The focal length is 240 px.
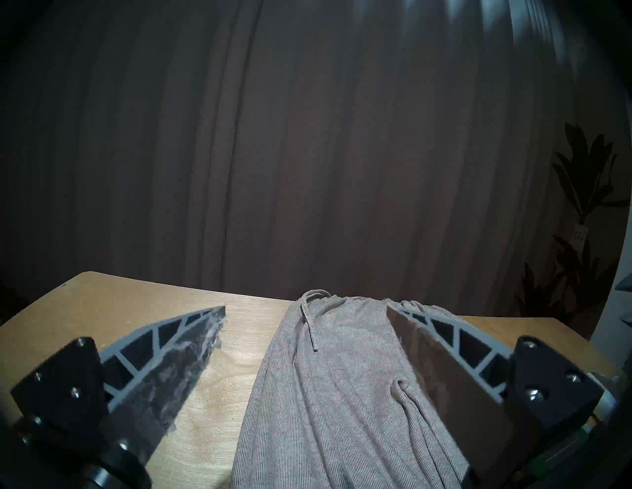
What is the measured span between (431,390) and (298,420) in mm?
189

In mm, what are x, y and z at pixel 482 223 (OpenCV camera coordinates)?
(842, -100, 1112)

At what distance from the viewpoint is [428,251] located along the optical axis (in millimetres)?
1141

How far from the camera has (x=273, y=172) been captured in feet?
3.319

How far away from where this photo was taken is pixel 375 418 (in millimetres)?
233

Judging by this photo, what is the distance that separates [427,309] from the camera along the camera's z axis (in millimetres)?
466

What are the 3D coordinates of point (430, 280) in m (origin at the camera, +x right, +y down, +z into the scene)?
(0.598, 0.187, 1.181)

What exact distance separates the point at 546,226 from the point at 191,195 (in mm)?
1848

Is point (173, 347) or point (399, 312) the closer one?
point (173, 347)

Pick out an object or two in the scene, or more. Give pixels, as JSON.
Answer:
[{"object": "drawstring cord", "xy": [309, 322]}]

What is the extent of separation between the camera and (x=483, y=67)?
3.080 ft

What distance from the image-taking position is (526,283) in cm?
109.6

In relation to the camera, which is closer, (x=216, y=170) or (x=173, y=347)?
(x=173, y=347)

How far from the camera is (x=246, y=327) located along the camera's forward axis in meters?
0.354

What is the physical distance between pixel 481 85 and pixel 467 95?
0.346 feet

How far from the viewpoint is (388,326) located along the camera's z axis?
15.52 inches

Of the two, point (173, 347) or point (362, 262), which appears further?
point (362, 262)

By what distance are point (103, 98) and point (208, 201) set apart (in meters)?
0.676
